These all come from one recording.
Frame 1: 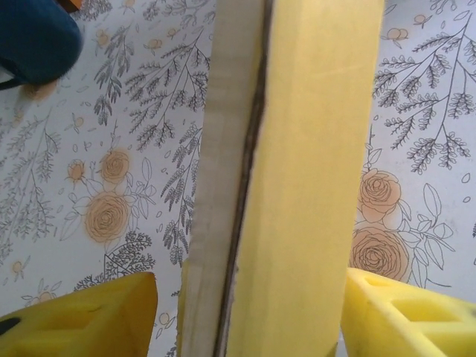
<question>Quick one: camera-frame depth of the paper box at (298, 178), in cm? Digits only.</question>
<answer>5.4</answer>
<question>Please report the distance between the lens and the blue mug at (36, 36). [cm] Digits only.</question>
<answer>24.6</answer>
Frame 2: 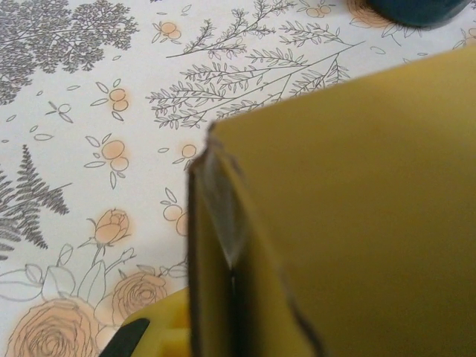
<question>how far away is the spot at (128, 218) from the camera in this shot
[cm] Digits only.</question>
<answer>15.3</answer>
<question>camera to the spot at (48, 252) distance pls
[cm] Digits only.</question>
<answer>14.4</answer>
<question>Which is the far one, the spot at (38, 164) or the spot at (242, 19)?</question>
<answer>spot at (242, 19)</answer>
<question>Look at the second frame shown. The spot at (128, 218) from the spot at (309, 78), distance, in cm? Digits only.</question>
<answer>14.1</answer>
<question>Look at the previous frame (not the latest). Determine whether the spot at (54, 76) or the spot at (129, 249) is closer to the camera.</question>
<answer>spot at (129, 249)</answer>
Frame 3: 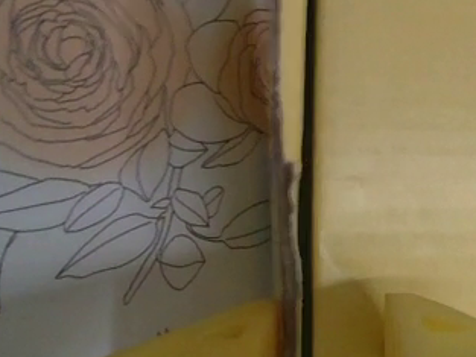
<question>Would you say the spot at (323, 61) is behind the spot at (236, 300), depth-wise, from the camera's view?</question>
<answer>No</answer>
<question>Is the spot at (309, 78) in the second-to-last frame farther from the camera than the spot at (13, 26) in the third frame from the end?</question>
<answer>No</answer>
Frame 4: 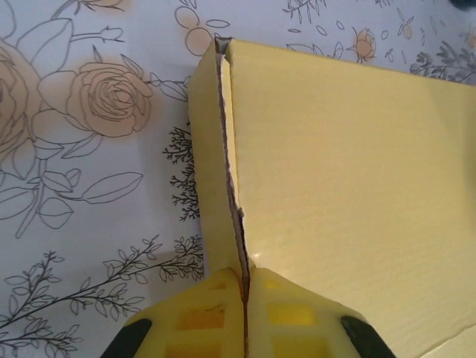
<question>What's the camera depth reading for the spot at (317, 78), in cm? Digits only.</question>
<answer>10.6</answer>
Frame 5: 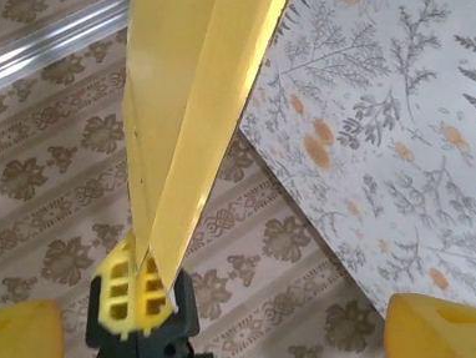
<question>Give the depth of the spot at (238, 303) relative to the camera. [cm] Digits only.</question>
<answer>67.1</answer>
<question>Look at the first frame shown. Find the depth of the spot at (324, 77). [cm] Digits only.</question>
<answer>5.3</answer>
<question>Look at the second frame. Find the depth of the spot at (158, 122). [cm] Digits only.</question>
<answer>17.3</answer>
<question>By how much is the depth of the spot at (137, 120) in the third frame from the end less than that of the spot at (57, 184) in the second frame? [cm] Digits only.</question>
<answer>5.1</answer>
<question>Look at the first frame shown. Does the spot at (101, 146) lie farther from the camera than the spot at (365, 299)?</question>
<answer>Yes</answer>
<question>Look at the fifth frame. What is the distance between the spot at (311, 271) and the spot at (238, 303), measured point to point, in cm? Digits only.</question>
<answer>11.2</answer>
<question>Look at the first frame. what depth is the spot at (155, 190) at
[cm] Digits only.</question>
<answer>22.3</answer>
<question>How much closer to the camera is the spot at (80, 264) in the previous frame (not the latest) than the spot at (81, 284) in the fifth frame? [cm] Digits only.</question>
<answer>56.7</answer>
